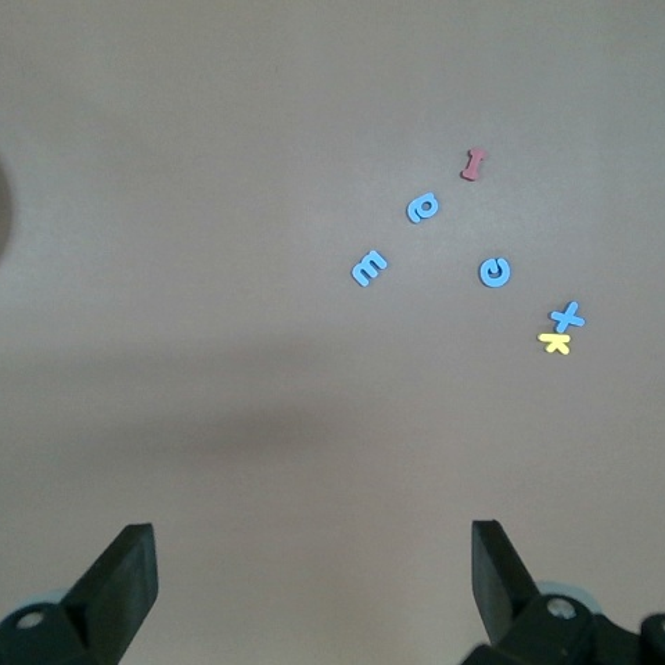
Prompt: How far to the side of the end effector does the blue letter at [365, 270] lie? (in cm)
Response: Right by 3.0 centimetres

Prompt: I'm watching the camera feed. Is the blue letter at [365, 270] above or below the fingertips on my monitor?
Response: Above

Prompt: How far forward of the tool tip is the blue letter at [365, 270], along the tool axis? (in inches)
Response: Roughly 17.2 inches

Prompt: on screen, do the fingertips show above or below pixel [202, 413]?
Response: Below

